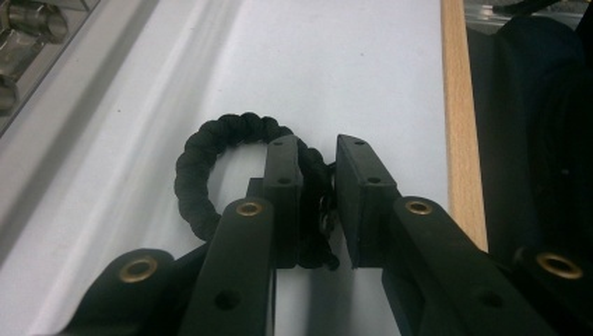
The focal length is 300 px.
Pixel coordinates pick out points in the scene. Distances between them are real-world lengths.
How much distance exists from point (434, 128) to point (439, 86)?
0.075ft

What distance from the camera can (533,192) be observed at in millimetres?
183

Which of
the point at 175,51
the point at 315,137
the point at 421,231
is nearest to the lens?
the point at 421,231

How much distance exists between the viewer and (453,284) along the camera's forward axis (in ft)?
0.165

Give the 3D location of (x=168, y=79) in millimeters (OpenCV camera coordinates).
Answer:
(-58, -40, 137)

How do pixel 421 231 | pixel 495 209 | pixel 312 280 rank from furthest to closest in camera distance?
pixel 495 209
pixel 312 280
pixel 421 231

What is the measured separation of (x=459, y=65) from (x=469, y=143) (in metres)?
0.041

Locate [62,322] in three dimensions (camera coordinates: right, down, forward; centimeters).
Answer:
(-7.3, 4.8, 9.3)

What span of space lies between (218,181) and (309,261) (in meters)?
0.046

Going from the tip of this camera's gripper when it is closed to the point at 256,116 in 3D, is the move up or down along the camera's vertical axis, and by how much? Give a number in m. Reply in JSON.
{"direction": "up", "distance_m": 0.021}

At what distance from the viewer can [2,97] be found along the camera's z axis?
0.072 meters

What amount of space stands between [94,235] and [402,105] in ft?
0.418

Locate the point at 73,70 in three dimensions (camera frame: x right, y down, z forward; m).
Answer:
(-0.105, -0.046, 0.141)

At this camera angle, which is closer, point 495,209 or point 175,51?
point 175,51

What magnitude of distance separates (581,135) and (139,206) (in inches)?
10.29

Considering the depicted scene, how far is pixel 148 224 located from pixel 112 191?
0.021 metres

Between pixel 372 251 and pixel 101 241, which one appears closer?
pixel 372 251

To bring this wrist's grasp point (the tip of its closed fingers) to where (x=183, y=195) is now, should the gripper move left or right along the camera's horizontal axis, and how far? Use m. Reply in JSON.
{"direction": "left", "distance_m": 0.044}

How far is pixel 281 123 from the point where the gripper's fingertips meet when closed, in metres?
0.029

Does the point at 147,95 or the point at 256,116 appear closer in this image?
the point at 256,116

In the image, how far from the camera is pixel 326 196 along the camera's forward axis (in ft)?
0.318

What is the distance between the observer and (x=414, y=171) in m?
0.114

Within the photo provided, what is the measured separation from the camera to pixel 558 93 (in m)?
0.230

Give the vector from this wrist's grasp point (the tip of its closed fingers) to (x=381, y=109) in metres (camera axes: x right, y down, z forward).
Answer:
(0.025, -0.026, 0.015)

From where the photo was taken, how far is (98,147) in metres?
0.122

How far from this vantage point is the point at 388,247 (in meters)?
0.075

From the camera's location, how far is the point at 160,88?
13.5cm
